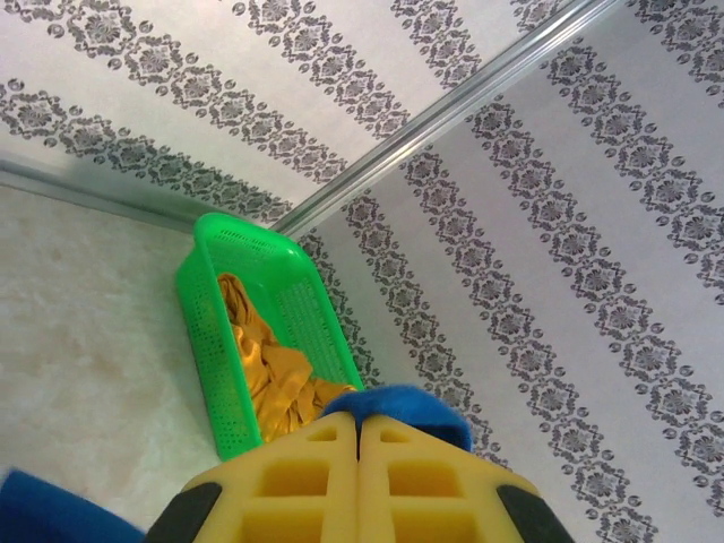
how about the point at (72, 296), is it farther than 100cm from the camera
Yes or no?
No.
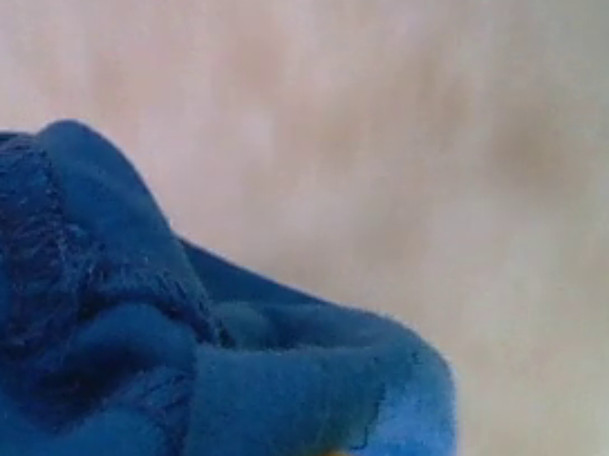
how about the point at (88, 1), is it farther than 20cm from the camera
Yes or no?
Yes.
